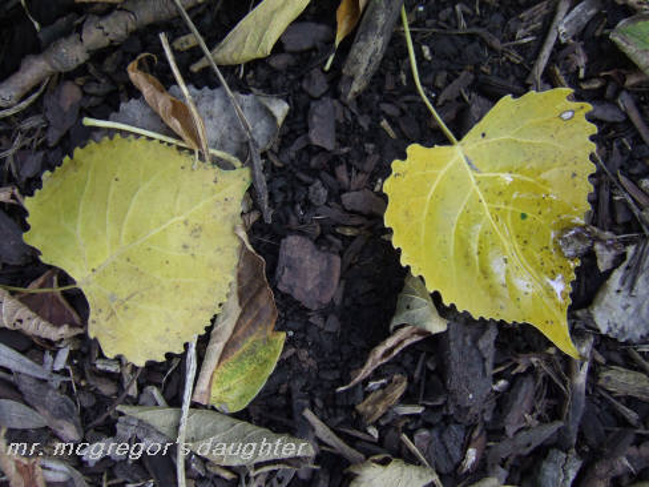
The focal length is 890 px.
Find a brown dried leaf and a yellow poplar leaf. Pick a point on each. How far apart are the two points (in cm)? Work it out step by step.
Brown dried leaf: at (241, 338), depth ~ 31.0 cm
Yellow poplar leaf: at (499, 212), depth ~ 30.6 cm
Offset in the image plane ~ 9.9 cm
Depth offset = 31.0 - 30.6 = 0.4 cm
Distance = sqrt(offset in the image plane**2 + depth offset**2) = sqrt(9.9**2 + 0.4**2) = 9.9 cm
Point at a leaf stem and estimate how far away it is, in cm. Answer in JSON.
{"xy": [156, 136], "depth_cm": 31.1}
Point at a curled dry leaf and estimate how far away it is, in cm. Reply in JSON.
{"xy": [224, 437], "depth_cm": 30.7}
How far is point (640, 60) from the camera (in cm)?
32.2
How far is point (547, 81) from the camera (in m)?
0.330
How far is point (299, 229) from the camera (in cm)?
31.7
